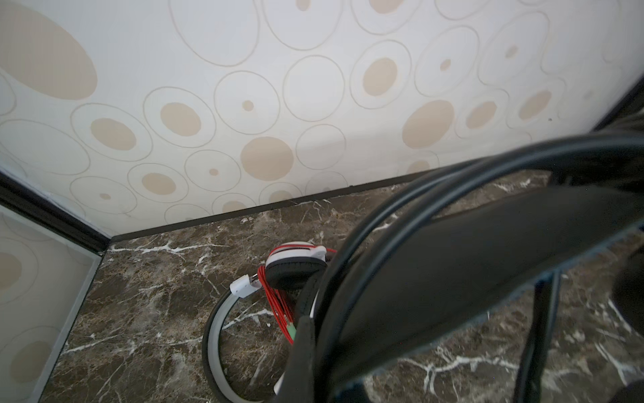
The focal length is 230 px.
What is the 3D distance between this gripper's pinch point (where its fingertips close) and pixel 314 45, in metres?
0.347

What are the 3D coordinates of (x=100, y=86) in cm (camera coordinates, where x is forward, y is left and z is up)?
(31.6, 30.7, 15.0)

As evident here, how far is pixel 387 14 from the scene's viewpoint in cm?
31.0

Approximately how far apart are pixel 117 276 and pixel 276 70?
0.485 m

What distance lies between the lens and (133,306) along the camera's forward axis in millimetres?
413

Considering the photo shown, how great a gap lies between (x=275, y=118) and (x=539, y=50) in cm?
45.9

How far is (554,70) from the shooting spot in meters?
0.408

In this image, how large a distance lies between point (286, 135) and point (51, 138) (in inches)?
14.52

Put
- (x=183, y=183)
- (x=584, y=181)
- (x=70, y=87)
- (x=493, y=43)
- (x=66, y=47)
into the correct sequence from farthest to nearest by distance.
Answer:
(x=183, y=183) → (x=493, y=43) → (x=70, y=87) → (x=66, y=47) → (x=584, y=181)

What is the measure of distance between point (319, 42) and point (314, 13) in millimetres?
32

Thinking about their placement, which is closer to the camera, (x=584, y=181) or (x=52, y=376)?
(x=584, y=181)

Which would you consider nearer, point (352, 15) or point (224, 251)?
point (352, 15)

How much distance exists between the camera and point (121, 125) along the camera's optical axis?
14.17 inches

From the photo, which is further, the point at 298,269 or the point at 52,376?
the point at 52,376

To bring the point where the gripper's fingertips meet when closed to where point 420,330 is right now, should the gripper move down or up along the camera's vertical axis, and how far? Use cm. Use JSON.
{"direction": "up", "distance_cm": 2.0}

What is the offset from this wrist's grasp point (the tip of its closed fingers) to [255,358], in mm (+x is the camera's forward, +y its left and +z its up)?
(249, 97, -172)

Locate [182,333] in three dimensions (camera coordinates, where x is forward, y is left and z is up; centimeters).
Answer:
(37.6, 22.8, -20.6)

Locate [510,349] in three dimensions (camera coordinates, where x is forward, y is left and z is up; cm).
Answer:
(31.3, -26.6, -19.2)

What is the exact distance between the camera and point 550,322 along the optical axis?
0.341 ft

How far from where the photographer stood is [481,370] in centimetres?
30.4

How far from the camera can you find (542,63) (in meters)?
0.395

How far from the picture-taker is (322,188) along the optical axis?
53.7 cm

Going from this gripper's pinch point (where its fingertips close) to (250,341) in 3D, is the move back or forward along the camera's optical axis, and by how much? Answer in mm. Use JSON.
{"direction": "forward", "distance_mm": 263}

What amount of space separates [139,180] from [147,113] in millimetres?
153

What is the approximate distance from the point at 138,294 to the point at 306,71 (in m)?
0.483

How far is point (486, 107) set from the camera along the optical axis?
17.56 inches

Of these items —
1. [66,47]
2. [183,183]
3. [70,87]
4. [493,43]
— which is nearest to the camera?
[66,47]
